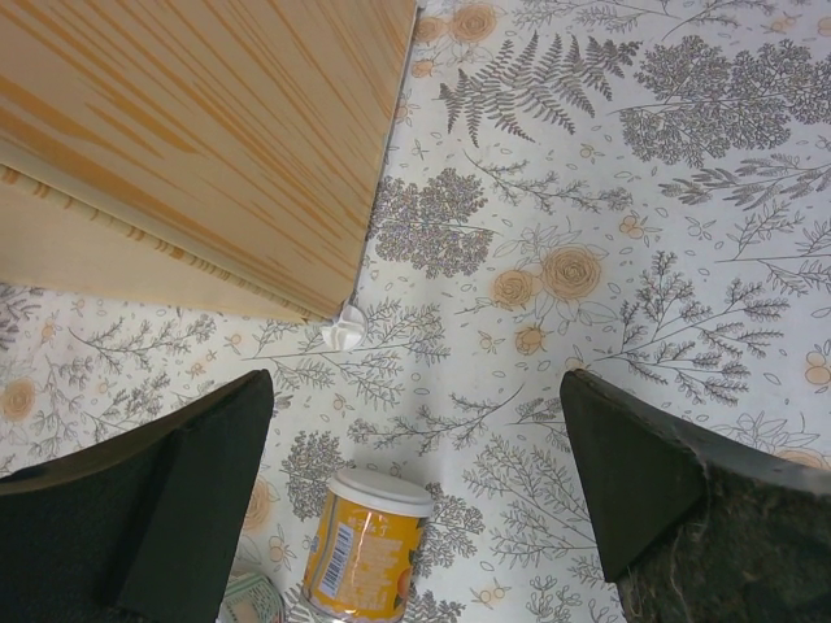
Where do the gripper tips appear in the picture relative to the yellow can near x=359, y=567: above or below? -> In the picture, the gripper tips are above the yellow can near x=359, y=567.
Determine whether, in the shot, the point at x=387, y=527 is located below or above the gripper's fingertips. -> The point at x=387, y=527 appears below the gripper's fingertips in the shot.
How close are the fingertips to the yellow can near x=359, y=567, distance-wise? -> 0.182 meters from the fingertips.
